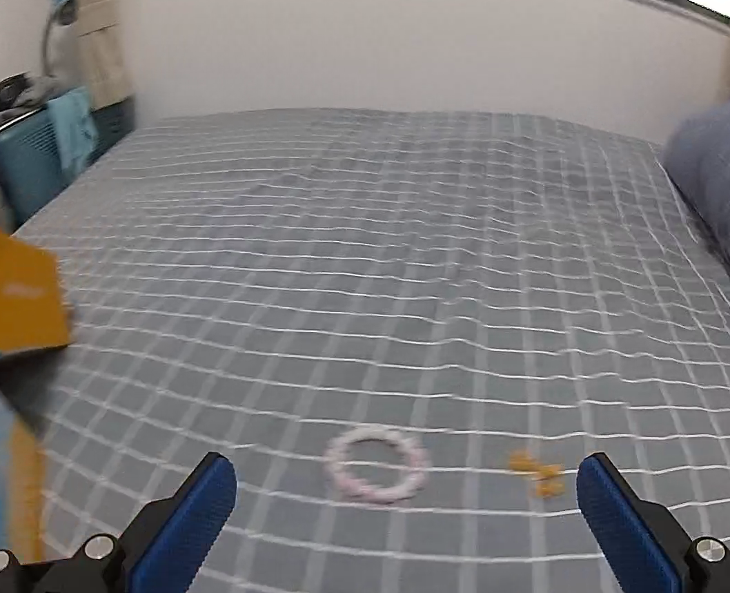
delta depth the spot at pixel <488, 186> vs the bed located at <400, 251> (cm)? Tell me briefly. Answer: Approximately 16 centimeters.
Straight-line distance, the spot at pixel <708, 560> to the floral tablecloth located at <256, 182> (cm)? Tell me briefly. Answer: I'd need a view that shows the floral tablecloth, and this one doesn't.
